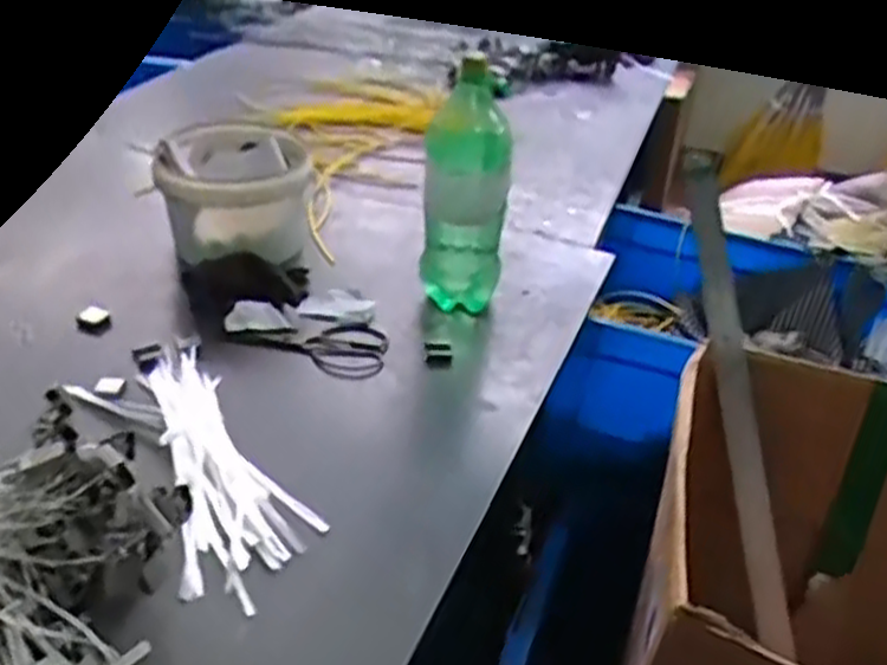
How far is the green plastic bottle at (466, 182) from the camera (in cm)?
102.8
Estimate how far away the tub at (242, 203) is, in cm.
114.6
